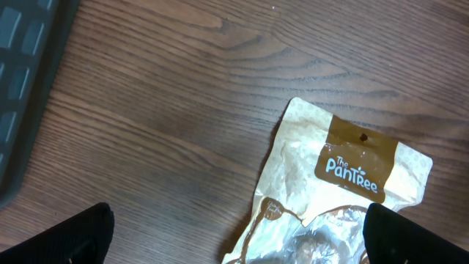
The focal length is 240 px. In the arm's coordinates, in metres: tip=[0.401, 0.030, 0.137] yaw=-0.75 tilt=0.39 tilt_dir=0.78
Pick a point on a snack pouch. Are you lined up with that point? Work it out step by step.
Snack pouch: at (339, 168)
Where the gripper would land: (231, 157)
Error right in the picture ≈ 0.098 m
Error up in the picture ≈ -0.006 m
Picture right, in the arm's axes = (cos(yaw), sin(yaw)) = (cos(-0.75), sin(-0.75)) = (0.732, -0.682)
Picture up, in the arm's axes = (-sin(yaw), cos(yaw)) = (0.682, 0.732)
Move = error right × picture right + error up × picture up = 0.098 × (0.732, -0.682) + (-0.006) × (0.682, 0.732) = (0.068, -0.071) m
New position = tip + move = (0.401, 0.030) + (0.068, -0.071) = (0.469, -0.041) m
Distance to move = √(0.068² + (-0.071)²) = 0.098 m
Lined up (within 0.02 m)? 0.098 ≥ 0.02, so no
